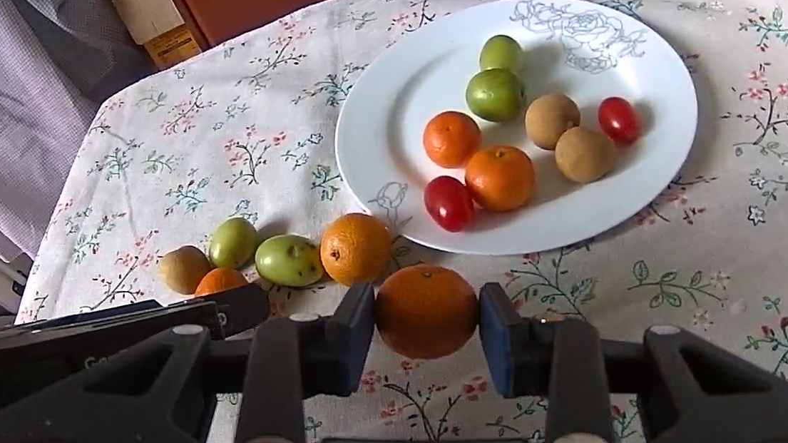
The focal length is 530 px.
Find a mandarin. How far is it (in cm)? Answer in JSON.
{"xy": [426, 320], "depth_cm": 13.2}
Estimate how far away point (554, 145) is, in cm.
25.8
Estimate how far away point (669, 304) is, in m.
0.200
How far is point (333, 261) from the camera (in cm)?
23.7
